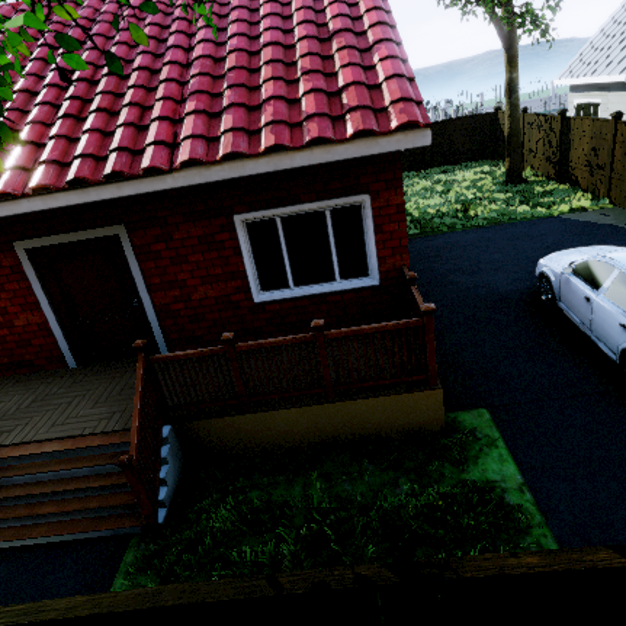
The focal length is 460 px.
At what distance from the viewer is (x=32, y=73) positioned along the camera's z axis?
7.91 metres

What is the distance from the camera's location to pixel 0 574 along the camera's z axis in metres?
5.27

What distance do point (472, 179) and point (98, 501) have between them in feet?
59.1

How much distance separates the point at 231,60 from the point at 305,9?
67.0 inches

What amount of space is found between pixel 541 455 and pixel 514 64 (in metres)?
15.1

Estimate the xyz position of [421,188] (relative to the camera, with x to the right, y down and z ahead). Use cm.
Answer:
(453, -515, 1919)

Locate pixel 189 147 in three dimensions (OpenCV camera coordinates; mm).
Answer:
(-1574, -2124, 6050)

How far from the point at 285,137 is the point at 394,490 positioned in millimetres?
4509

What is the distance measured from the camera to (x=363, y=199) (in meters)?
6.75

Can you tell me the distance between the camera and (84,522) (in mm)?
5597

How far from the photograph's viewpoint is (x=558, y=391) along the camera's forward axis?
642 cm

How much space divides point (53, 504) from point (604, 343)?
7776 mm

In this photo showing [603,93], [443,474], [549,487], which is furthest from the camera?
[603,93]

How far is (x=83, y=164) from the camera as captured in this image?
20.4 ft

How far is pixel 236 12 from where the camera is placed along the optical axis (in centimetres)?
804

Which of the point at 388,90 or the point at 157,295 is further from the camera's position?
the point at 157,295

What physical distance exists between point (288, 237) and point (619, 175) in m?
11.3

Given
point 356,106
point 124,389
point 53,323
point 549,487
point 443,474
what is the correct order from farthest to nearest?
point 53,323, point 124,389, point 356,106, point 443,474, point 549,487

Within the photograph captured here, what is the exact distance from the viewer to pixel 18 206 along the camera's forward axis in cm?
631

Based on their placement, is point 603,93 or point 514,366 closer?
point 514,366

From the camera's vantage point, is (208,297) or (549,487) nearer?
(549,487)

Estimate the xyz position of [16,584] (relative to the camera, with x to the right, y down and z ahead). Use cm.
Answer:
(-324, 298, 511)

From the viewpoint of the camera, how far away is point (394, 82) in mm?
6194
